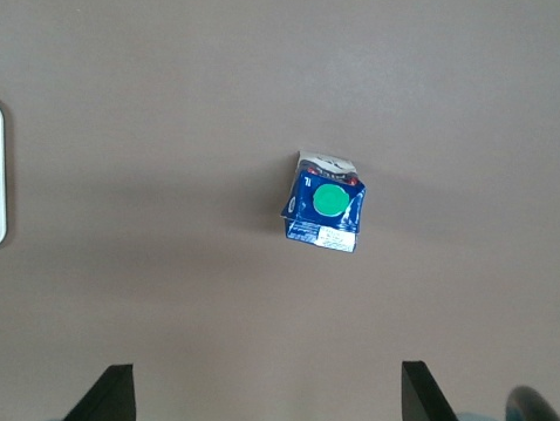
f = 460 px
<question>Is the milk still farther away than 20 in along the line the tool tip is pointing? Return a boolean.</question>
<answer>False</answer>
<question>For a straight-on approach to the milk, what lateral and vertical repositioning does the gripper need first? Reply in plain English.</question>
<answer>1.7 in to the right and 1.0 in up should do it.</answer>
